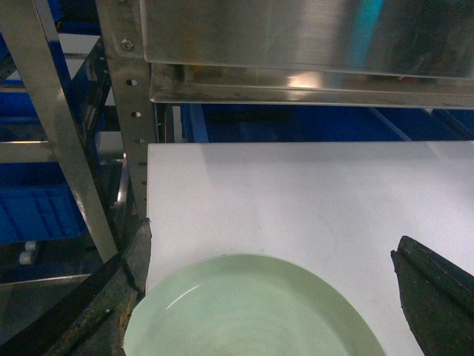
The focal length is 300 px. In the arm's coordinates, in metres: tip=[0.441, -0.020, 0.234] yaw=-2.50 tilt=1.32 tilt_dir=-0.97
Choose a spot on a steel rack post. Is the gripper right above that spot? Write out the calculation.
Steel rack post: at (55, 140)
Where the gripper would land: below the image
Error right in the image ≈ -0.226 m
Error up in the image ≈ 0.256 m
Image right, in the arm's axes = (cos(yaw), sin(yaw)) = (cos(-2.50), sin(-2.50)) = (-0.801, -0.598)
Image up, in the arm's axes = (-sin(yaw), cos(yaw)) = (0.598, -0.801)
Move = error right × image right + error up × image up = -0.226 × (-0.801, -0.598) + 0.256 × (0.598, -0.801) = (0.334, -0.070) m
Target = tip + move = (0.441, -0.020) + (0.334, -0.070) = (0.775, -0.090) m
Distance to move = √(0.334² + (-0.070)²) = 0.341 m
Lined up (within 0.02 m)? 0.341 ≥ 0.02, so no
